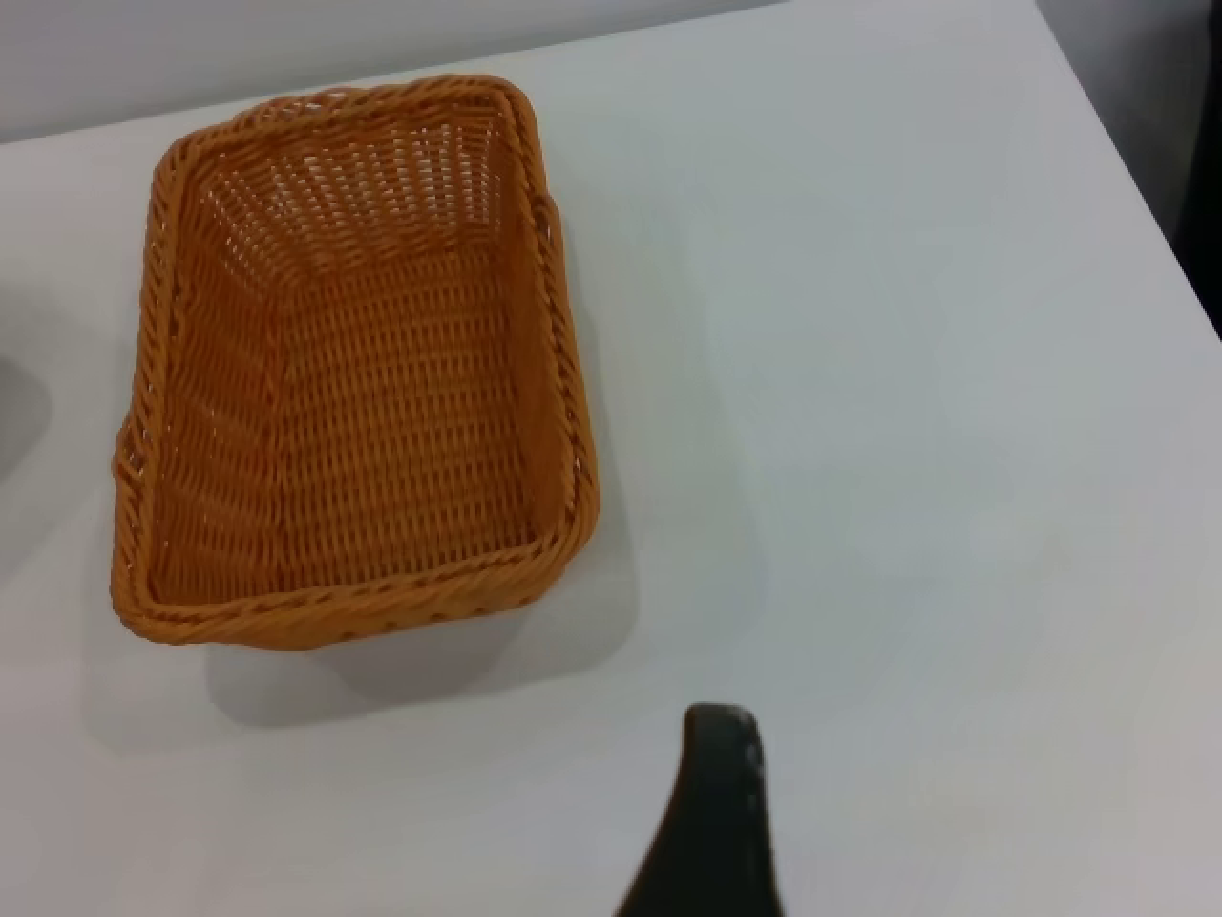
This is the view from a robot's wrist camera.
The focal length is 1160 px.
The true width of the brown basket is 202 millimetres.
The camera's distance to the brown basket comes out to 600 millimetres.
